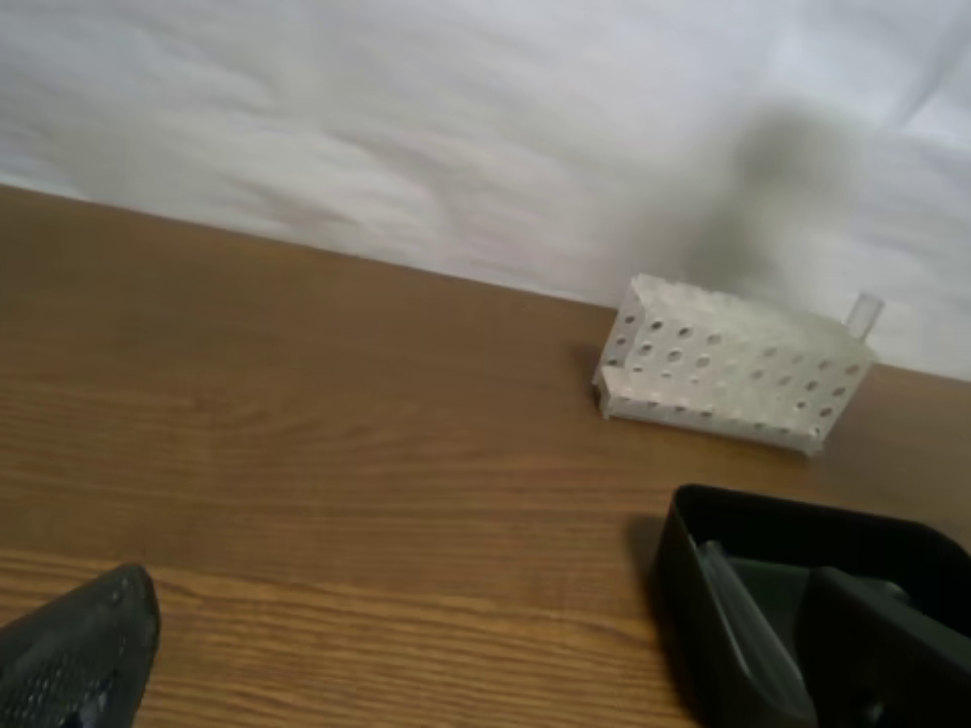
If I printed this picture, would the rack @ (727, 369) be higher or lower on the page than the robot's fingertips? higher
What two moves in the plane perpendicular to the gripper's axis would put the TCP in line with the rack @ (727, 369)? 177 millimeters right / 142 millimeters down
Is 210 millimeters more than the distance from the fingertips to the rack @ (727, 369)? no
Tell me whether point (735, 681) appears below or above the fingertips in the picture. below
